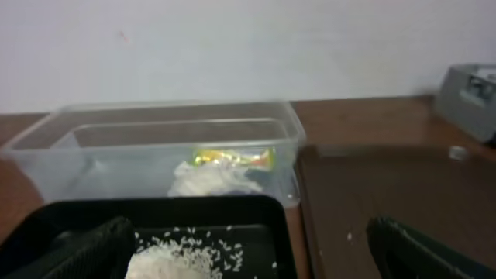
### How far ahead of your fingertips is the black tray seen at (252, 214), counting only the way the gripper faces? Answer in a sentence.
The remaining forward travel before the fingers are even with the black tray seen at (252, 214) is 0.155 m.

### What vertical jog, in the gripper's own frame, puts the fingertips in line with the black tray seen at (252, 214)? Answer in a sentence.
The TCP, moving up or down in the end effector's frame to center on the black tray seen at (252, 214), needs to go 0.135 m down.

